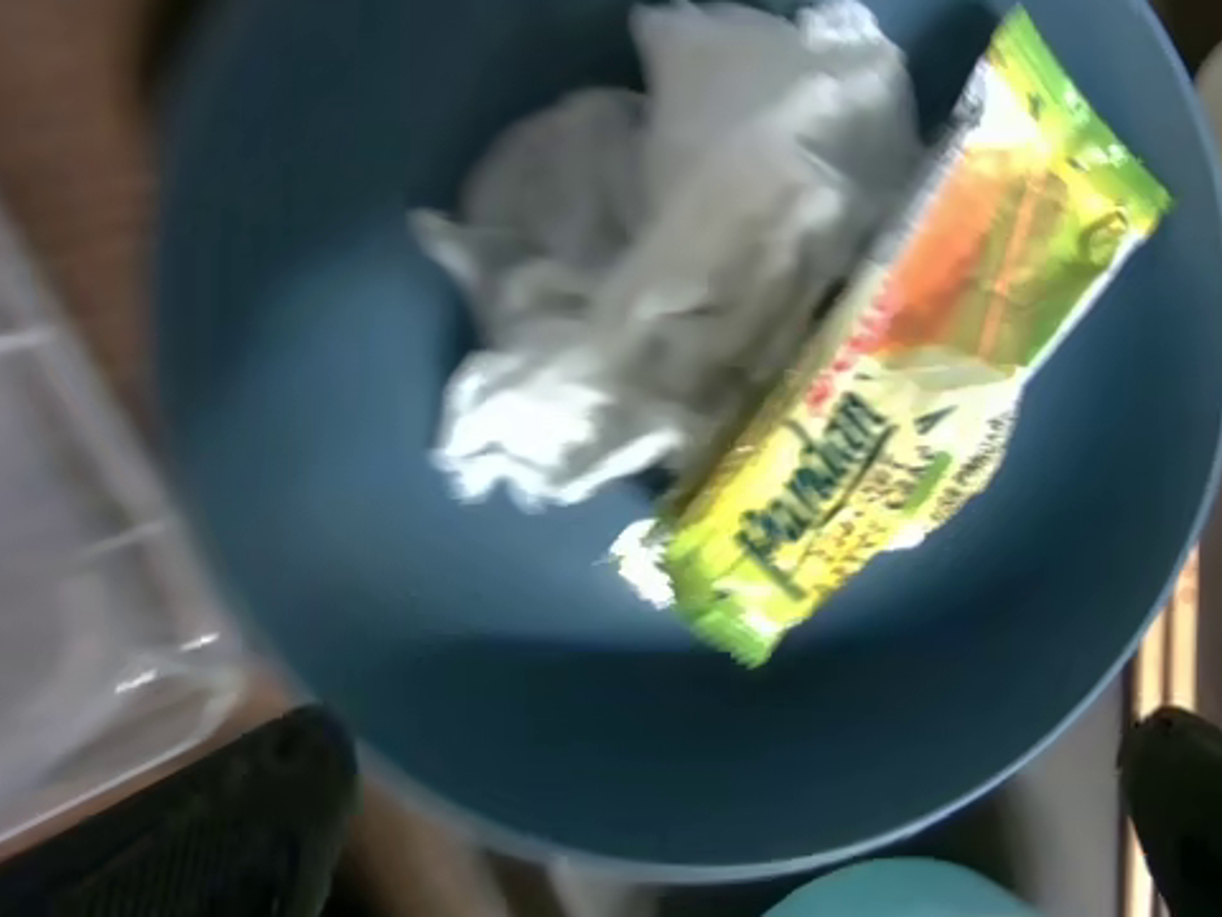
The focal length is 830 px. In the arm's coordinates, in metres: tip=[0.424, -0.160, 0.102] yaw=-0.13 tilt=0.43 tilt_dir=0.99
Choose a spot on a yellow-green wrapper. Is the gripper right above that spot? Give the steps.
Yellow-green wrapper: pixel (907, 436)
Spot straight below the gripper: (664, 606)
Gap right in the image ≈ 0.051 m
Gap up in the image ≈ 0.033 m
Image right, in the arm's axes = (cos(yaw), sin(yaw)) = (cos(-0.13), sin(-0.13)) = (0.992, -0.130)
Image up, in the arm's axes = (-sin(yaw), cos(yaw)) = (0.130, 0.992)
Move = gap right × image right + gap up × image up = 0.051 × (0.992, -0.130) + 0.033 × (0.130, 0.992) = (0.055, 0.026) m
New position = tip + move = (0.424, -0.160) + (0.055, 0.026) = (0.479, -0.134) m
Length of the move = √(0.055² + 0.026²) = 0.061 m
Lined up (within 0.02 m)? 0.061 ≥ 0.02, so no
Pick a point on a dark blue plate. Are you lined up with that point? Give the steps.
Dark blue plate: pixel (426, 689)
Spot straight below the gripper: (664, 606)
Gap right in the image ≈ -0.046 m
Gap up in the image ≈ -0.016 m
Image right, in the arm's axes = (cos(yaw), sin(yaw)) = (cos(-0.13), sin(-0.13)) = (0.992, -0.130)
Image up, in the arm's axes = (-sin(yaw), cos(yaw)) = (0.130, 0.992)
Move = gap right × image right + gap up × image up = -0.046 × (0.992, -0.130) + (-0.016) × (0.130, 0.992) = (-0.048, -0.010) m
New position = tip + move = (0.424, -0.160) + (-0.048, -0.010) = (0.376, -0.170) m
Length of the move = √((-0.048)² + (-0.010)²) = 0.049 m
Lined up (within 0.02 m)? 0.049 ≥ 0.02, so no
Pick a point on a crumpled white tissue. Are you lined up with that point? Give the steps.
Crumpled white tissue: pixel (655, 281)
Spot straight below the gripper: (664, 606)
Gap right in the image ≈ -0.001 m
Gap up in the image ≈ 0.063 m
Image right, in the arm's axes = (cos(yaw), sin(yaw)) = (cos(-0.13), sin(-0.13)) = (0.992, -0.130)
Image up, in the arm's axes = (-sin(yaw), cos(yaw)) = (0.130, 0.992)
Move = gap right × image right + gap up × image up = -0.001 × (0.992, -0.130) + 0.063 × (0.130, 0.992) = (0.007, 0.063) m
New position = tip + move = (0.424, -0.160) + (0.007, 0.063) = (0.431, -0.097) m
Length of the move = √(0.007² + 0.063²) = 0.063 m
Lined up (within 0.02 m)? 0.063 ≥ 0.02, so no
